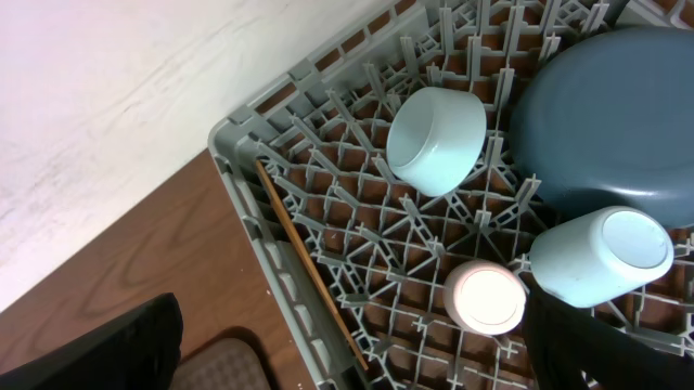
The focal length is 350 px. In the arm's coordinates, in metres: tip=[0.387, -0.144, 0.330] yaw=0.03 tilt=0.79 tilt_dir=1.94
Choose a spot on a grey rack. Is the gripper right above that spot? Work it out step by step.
Grey rack: at (473, 44)
Going straight down, the gripper lands at: (439, 310)
Gap right in the image ≈ 0.063 m
Gap up in the image ≈ 0.274 m
Image right, in the arm's axes = (cos(yaw), sin(yaw)) = (cos(0.03), sin(0.03)) = (1.000, 0.030)
Image up, in the arm's axes = (-sin(yaw), cos(yaw)) = (-0.030, 1.000)
Move = gap right × image right + gap up × image up = 0.063 × (1.000, 0.030) + 0.274 × (-0.030, 1.000) = (0.055, 0.276) m
Goal = tip + move = (0.387, -0.144) + (0.055, 0.276) = (0.442, 0.132) m
Distance to move = √(0.055² + 0.276²) = 0.281 m
Lined up (within 0.02 m)? 0.281 ≥ 0.02, so no
